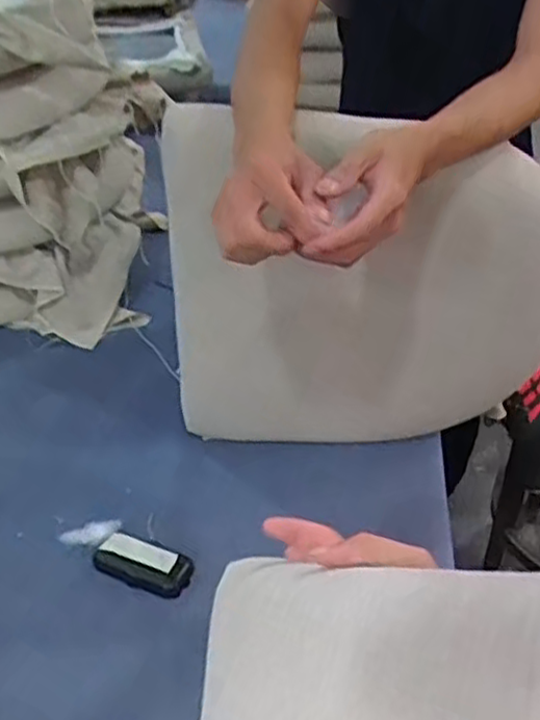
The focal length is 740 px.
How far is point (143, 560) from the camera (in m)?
0.80
